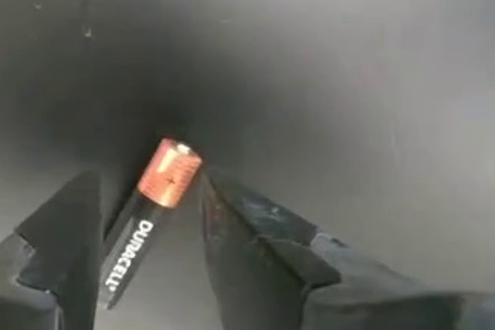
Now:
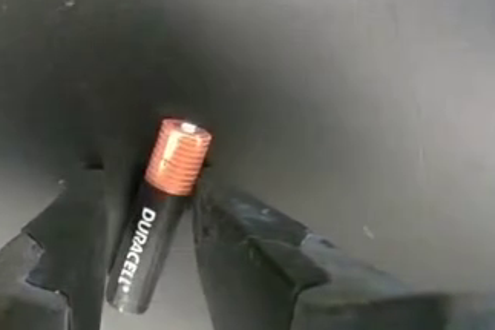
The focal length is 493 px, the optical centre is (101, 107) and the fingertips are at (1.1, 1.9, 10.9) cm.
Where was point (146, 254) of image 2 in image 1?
[135, 258]
